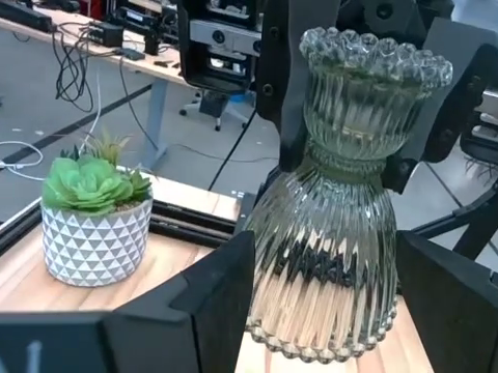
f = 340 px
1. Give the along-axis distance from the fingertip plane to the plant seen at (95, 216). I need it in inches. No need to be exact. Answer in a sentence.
Ignoring sideways offset, the plant seen at (95, 216) is ahead of the fingertips along the tool axis by 11 inches.
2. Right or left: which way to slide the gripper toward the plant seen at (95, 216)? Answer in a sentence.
To grasp the plant seen at (95, 216), the jaws have to slide left.
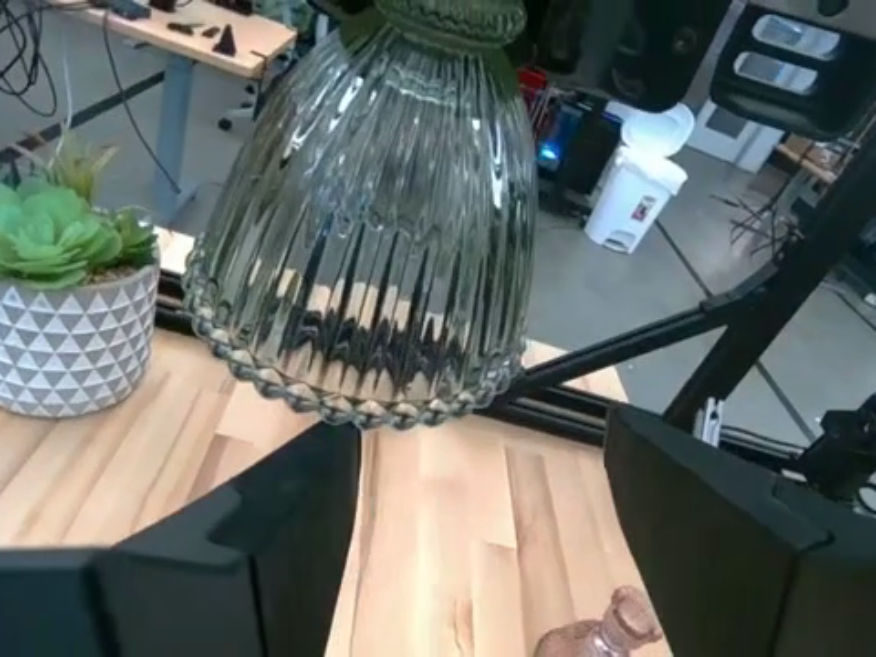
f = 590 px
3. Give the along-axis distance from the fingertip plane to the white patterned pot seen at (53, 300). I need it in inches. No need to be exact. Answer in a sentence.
Ignoring sideways offset, the white patterned pot seen at (53, 300) is ahead of the fingertips along the tool axis by 11 inches.
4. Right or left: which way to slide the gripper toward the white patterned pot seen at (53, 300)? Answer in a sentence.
To grasp the white patterned pot seen at (53, 300), the jaws have to slide left.
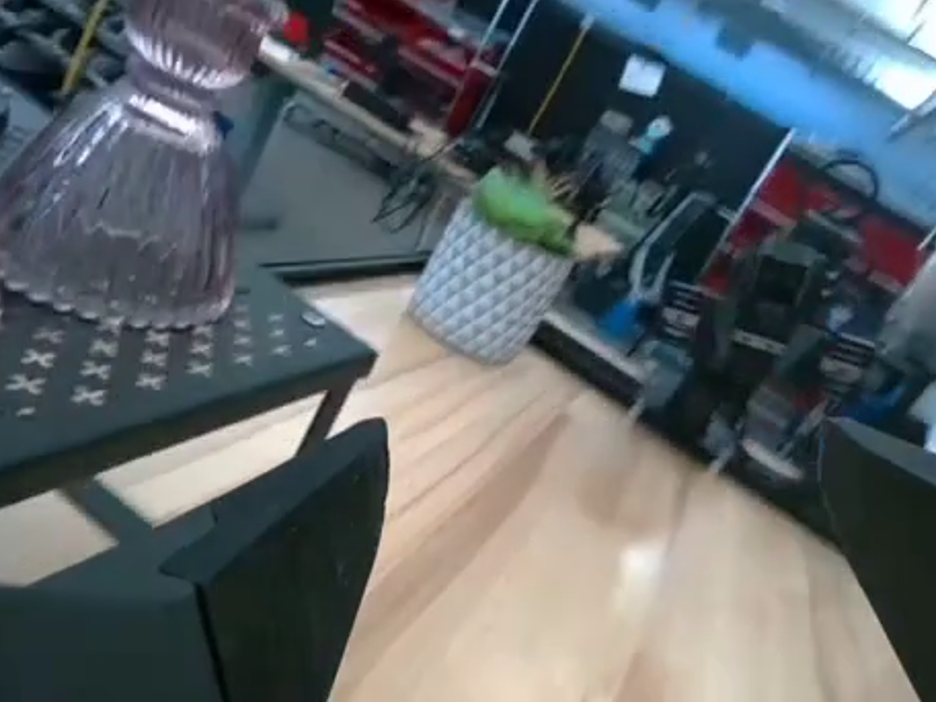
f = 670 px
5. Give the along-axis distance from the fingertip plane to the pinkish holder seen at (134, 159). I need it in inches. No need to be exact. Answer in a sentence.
Ignoring sideways offset, the pinkish holder seen at (134, 159) is ahead of the fingertips along the tool axis by 3 inches.
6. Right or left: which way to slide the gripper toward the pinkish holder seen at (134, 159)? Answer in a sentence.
To grasp the pinkish holder seen at (134, 159), the jaws have to slide left.
